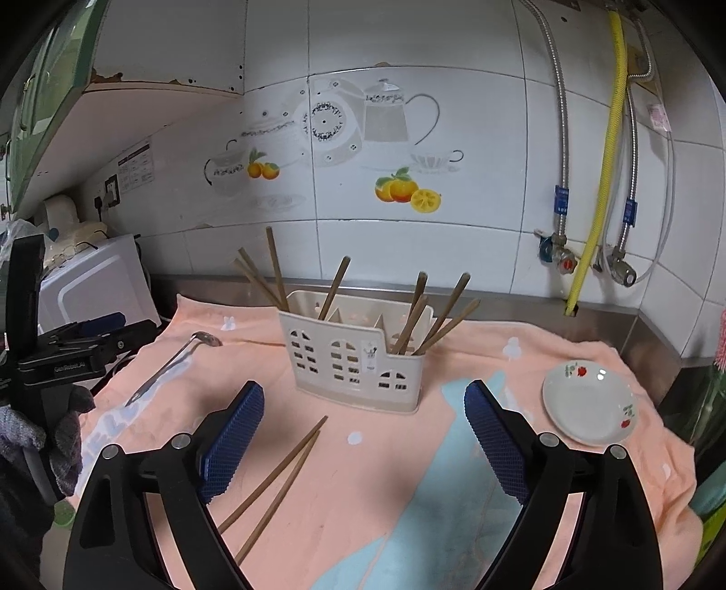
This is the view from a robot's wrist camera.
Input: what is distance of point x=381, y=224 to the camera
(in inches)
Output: About 17 inches.
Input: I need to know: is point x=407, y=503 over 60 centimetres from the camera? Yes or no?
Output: No
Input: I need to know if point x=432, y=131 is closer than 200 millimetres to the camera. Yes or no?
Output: No
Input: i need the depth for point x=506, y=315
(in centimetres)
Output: It's roughly 42 centimetres from the lens.
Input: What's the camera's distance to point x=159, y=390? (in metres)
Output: Roughly 0.38 metres from the viewpoint.
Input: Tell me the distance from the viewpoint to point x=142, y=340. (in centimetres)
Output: I'd estimate 16 centimetres.
